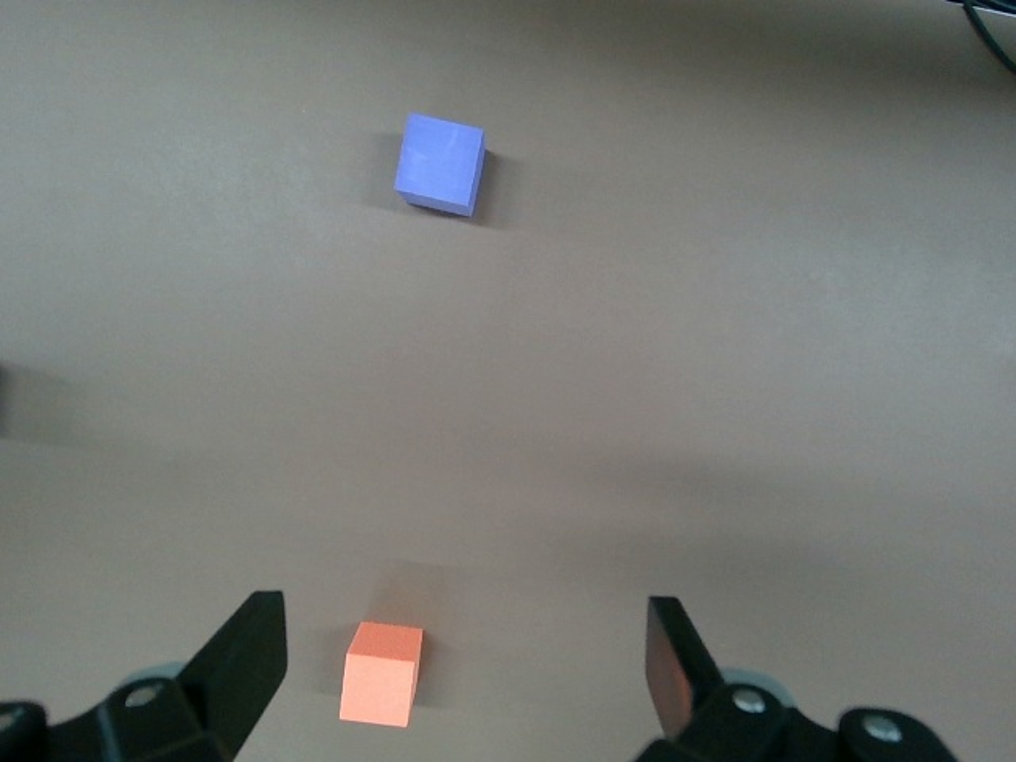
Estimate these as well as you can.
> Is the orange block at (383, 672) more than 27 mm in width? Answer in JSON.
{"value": true}
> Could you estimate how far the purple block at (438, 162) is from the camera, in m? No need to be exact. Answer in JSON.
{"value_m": 0.48}
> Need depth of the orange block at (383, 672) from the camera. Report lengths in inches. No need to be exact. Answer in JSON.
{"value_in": 21}
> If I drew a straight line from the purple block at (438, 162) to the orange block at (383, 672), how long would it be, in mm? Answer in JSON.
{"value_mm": 431}
